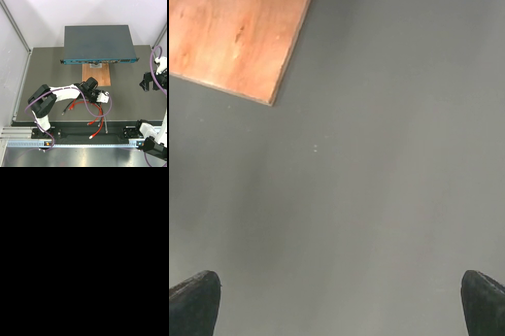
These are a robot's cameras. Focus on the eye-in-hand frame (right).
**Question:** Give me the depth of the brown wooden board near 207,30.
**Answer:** ~45.2 cm.

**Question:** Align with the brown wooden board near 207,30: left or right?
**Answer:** Left.

